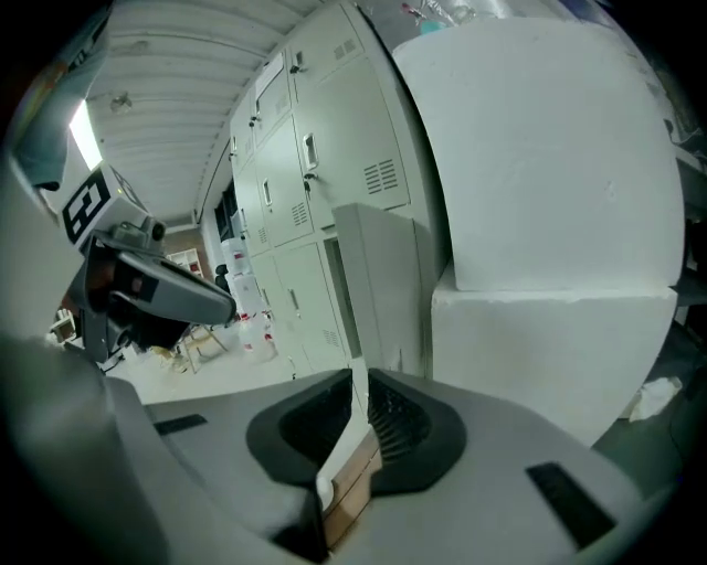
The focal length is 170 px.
Which has more distance from the camera: point x=327, y=221 or point x=466, y=374?
a) point x=466, y=374
b) point x=327, y=221
Answer:
b
What distance is point x=225, y=195 from the camera at?
a) 509 cm
b) 257 cm
Answer:
b
Depth check: which is nearer the camera, point x=249, y=270 or point x=213, y=192?
a) point x=249, y=270
b) point x=213, y=192
Answer:
a
What distance separates point x=318, y=272 from the camera?
a) 105 cm
b) 37 cm
c) 74 cm
d) 52 cm
Answer:
d
